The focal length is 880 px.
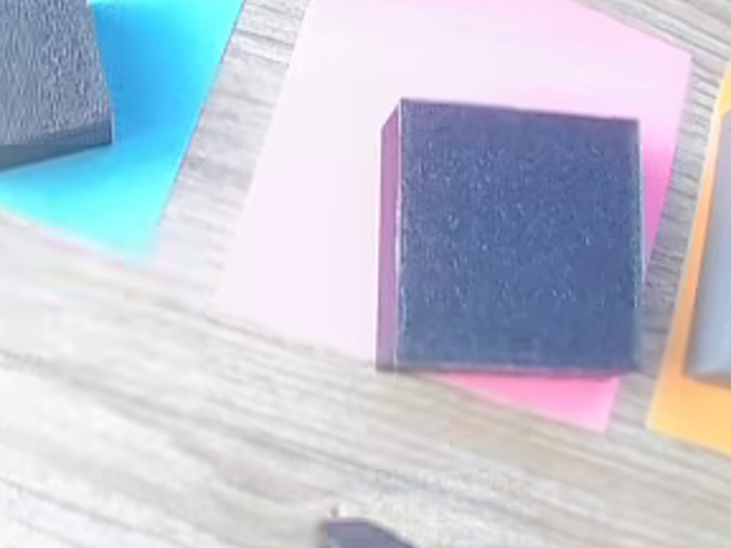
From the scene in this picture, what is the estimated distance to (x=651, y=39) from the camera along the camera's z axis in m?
0.353

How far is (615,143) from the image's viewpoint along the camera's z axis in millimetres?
313

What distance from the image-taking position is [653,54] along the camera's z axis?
35.3 cm

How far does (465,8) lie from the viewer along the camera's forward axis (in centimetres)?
33.6
